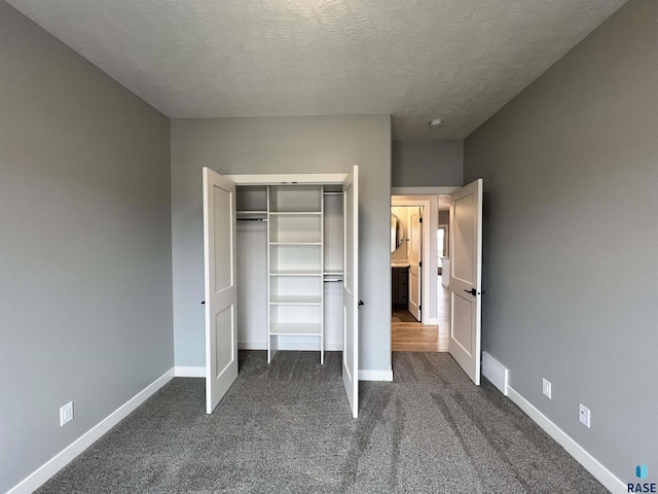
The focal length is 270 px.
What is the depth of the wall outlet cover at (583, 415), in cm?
170.9
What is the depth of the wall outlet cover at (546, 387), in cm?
200.6
